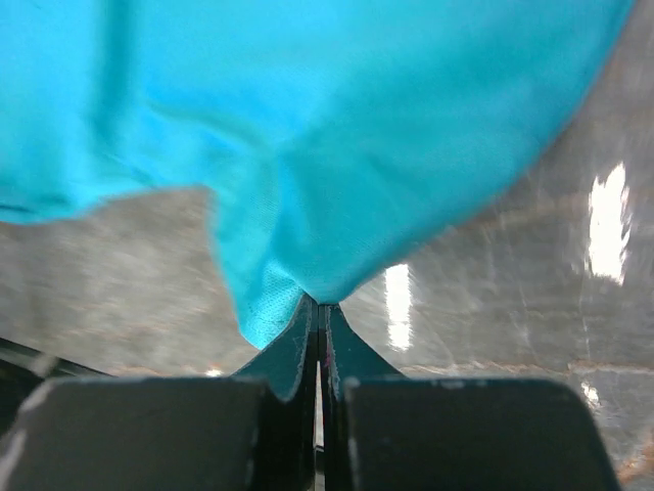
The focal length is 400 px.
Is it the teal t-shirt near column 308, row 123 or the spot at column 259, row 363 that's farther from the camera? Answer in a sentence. Of the teal t-shirt near column 308, row 123 and the spot at column 259, row 363, the one farther from the camera is the teal t-shirt near column 308, row 123.
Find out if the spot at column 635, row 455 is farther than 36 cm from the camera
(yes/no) No
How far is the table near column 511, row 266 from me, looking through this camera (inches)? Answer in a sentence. Seen from the camera, the table near column 511, row 266 lies at a depth of 7.0 in.
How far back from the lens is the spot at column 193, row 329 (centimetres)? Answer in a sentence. In camera coordinates, the spot at column 193, row 329 has a depth of 30.0 cm.
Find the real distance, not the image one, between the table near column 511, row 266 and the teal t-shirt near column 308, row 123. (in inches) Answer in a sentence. The table near column 511, row 266 and the teal t-shirt near column 308, row 123 are 4.7 in apart.
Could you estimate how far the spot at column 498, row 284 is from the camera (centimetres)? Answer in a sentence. The spot at column 498, row 284 lies at roughly 18.2 cm from the camera.
